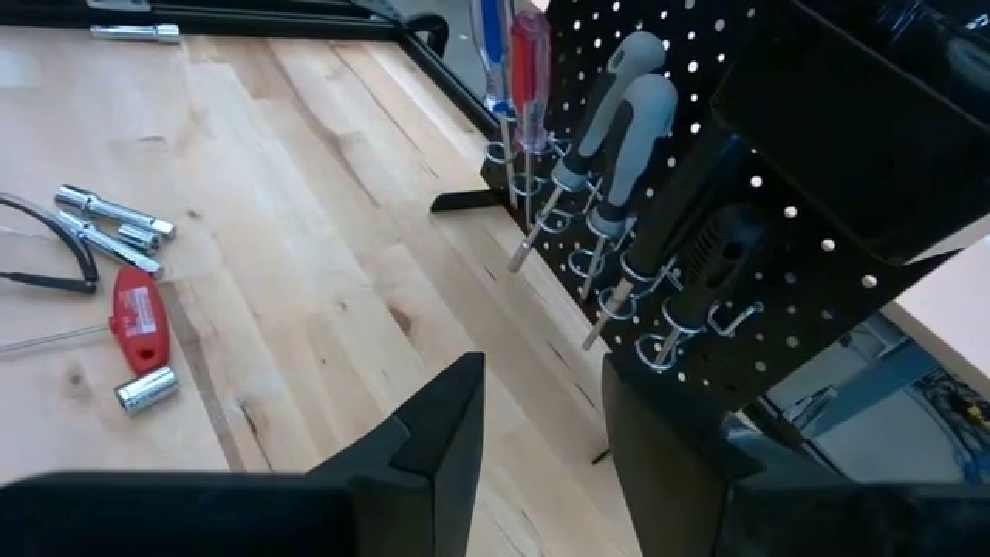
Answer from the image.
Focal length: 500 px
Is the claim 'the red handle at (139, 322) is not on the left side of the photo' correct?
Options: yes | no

no

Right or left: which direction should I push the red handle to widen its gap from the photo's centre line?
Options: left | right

left

